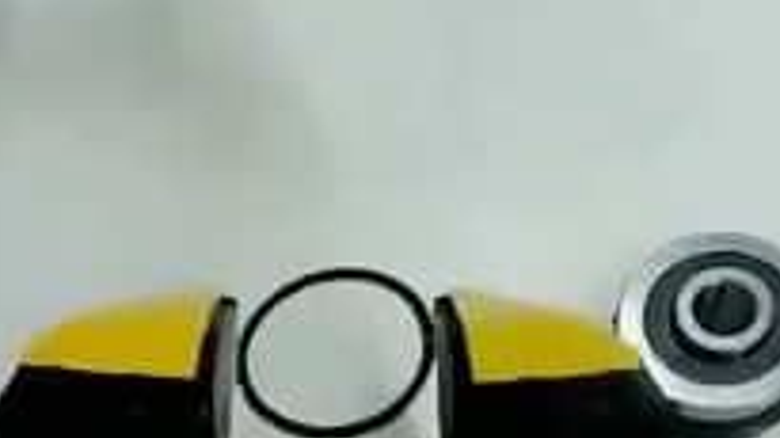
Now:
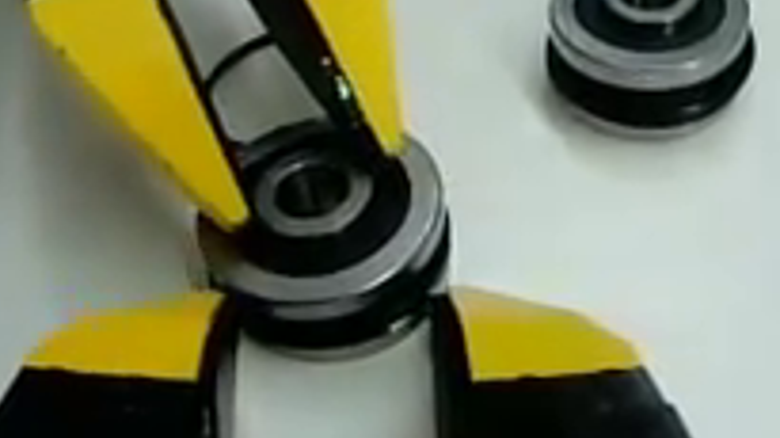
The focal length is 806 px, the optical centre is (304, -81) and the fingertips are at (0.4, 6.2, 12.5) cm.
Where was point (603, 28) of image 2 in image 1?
[676, 354]
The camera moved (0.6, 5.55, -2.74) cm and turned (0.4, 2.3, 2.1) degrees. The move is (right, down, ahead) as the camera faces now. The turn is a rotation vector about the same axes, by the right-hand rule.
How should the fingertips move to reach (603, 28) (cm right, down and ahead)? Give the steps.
Same point in image 1: (676, 354)
Lens distortion: too large to triangulate
Depth ≈ 14.9 cm
Right of the camera ≈ 5.8 cm
Down from the camera ≈ 2.1 cm
From the fingertips = (right, down, depth) − fingertips = (5.8, 2.1, 14.9) − (0.4, 6.2, 12.5) = (5.4, -4.1, 2.4) cm
Between the fingers? no
